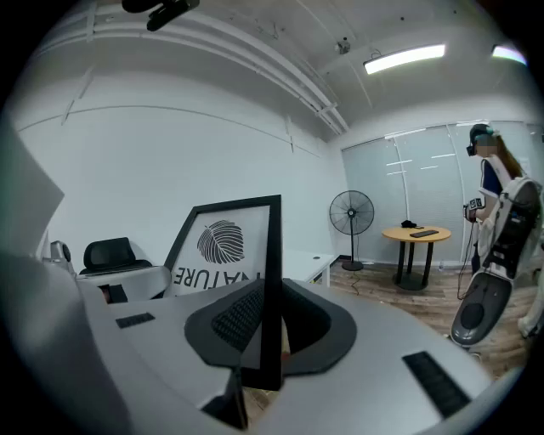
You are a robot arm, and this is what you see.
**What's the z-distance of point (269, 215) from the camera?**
~0.15 m.

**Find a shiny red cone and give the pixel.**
No shiny red cone in this image.

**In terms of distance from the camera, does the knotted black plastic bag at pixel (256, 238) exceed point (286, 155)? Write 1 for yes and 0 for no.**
Can't see any knotted black plastic bag.

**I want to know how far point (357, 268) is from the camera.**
~2.04 m.

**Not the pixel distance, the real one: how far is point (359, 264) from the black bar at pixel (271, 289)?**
~2.84 m.

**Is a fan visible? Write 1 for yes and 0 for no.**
1

